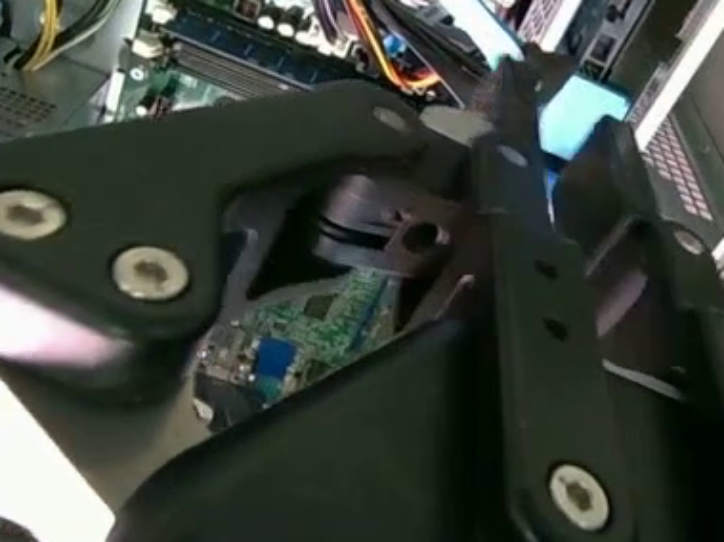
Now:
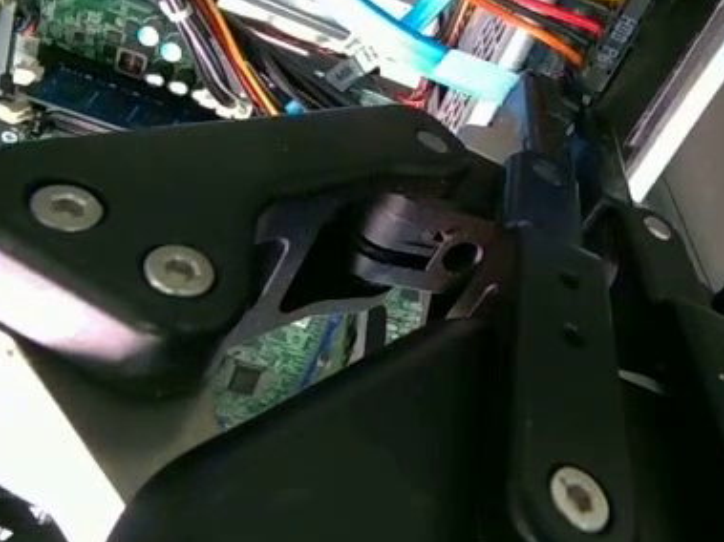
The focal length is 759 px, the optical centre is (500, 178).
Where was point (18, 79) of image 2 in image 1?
[156, 17]
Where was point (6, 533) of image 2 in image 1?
hidden
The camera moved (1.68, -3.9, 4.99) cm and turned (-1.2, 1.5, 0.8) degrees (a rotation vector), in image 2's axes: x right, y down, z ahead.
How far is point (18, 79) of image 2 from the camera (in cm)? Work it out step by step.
Match in image 1: (156, 17)
Lens distortion: small
Without the rotation = (156, 17) rotated by (1.2, -1.5, -0.8) degrees = (128, 3)
Shift in x = 128 − 18 = 110 px
Pixels from centre = 128 − 500 = -372 px
Depth = (focal length × move right − pixels from centre × move ahead) ÷ shift = (759 × 1.68 − (-372) × 4.99) ÷ 110 = (1275.12 − (-1856.28)) ÷ 110 = 3131.4 ÷ 110 = 28.5 cm
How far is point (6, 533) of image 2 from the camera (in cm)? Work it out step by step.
Match in image 1: hidden, so can't triangulate
Depth by eye ≈ 32.6 cm
